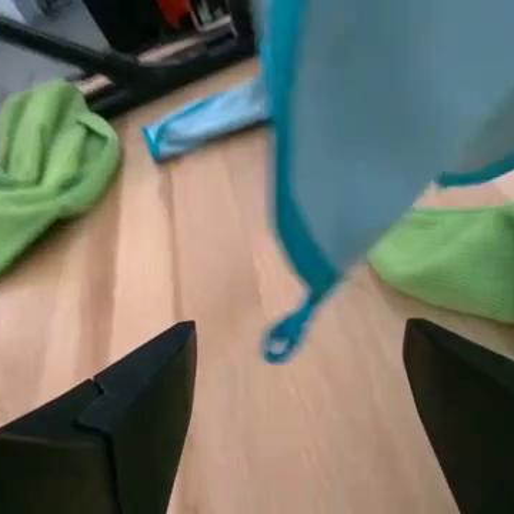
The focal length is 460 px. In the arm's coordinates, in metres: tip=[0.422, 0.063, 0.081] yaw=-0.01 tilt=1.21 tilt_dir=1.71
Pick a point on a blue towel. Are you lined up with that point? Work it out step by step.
Blue towel: pixel (232, 109)
Where the gripper would land, going straight down: (381, 487)
Error right in the picture ≈ -0.061 m
Error up in the picture ≈ 0.311 m
Picture right, in the arm's axes = (cos(yaw), sin(yaw)) = (cos(-0.01), sin(-0.01)) = (1.000, -0.010)
Picture up, in the arm's axes = (-sin(yaw), cos(yaw)) = (0.010, 1.000)
Move = error right × picture right + error up × picture up = -0.061 × (1.000, -0.010) + 0.311 × (0.010, 1.000) = (-0.058, 0.312) m
Target = tip + move = (0.422, 0.063) + (-0.058, 0.312) = (0.364, 0.375) m
Distance to move = √((-0.058)² + 0.312²) = 0.317 m
Lined up (within 0.02 m)? 0.317 ≥ 0.02, so no
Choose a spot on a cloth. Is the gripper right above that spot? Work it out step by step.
Cloth: pixel (32, 193)
Where the gripper would land, going straight down: (381, 487)
Error right in the picture ≈ -0.223 m
Error up in the picture ≈ 0.242 m
Picture right, in the arm's axes = (cos(yaw), sin(yaw)) = (cos(-0.01), sin(-0.01)) = (1.000, -0.010)
Picture up, in the arm's axes = (-sin(yaw), cos(yaw)) = (0.010, 1.000)
Move = error right × picture right + error up × picture up = -0.223 × (1.000, -0.010) + 0.242 × (0.010, 1.000) = (-0.221, 0.244) m
Target = tip + move = (0.422, 0.063) + (-0.221, 0.244) = (0.201, 0.307) m
Distance to move = √((-0.221)² + 0.244²) = 0.329 m
Lined up (within 0.02 m)? 0.329 ≥ 0.02, so no
